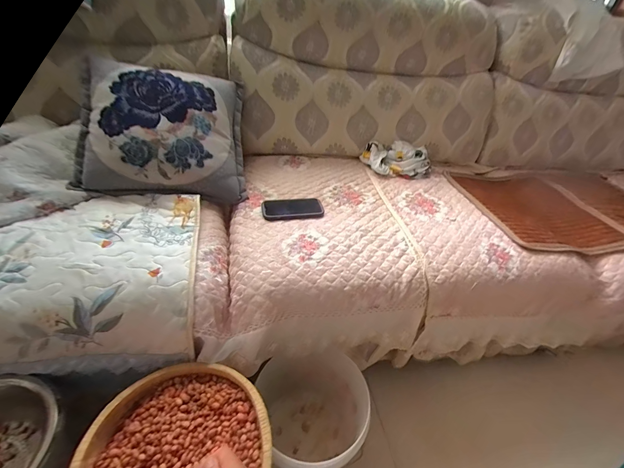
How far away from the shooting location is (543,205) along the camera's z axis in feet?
3.02

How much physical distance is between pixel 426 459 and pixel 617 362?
777 millimetres

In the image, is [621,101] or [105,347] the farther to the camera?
[621,101]

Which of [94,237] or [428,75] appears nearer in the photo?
[94,237]

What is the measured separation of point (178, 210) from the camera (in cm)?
71.1

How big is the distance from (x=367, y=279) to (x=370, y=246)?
8.9 centimetres

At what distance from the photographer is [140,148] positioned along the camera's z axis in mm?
725

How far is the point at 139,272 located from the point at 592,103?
159.4cm

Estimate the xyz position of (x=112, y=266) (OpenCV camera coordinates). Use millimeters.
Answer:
(-381, 61, 565)

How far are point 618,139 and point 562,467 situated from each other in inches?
47.21

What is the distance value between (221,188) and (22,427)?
2.032 ft

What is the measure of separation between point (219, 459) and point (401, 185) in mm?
818

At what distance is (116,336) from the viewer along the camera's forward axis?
0.54 m

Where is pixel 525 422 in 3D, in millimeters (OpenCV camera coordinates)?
(634, 559, 877)

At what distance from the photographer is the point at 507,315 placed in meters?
0.74

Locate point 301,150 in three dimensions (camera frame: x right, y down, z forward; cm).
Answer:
(-3.6, -28.1, 100.1)

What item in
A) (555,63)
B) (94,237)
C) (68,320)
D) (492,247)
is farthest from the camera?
(555,63)

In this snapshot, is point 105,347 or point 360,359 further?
point 360,359

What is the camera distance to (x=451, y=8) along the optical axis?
0.95 meters

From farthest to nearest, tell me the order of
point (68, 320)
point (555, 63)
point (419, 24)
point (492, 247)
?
point (555, 63) > point (419, 24) > point (492, 247) > point (68, 320)

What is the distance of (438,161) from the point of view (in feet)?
3.64

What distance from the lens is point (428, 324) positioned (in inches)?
27.56

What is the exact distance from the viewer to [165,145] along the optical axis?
0.74m
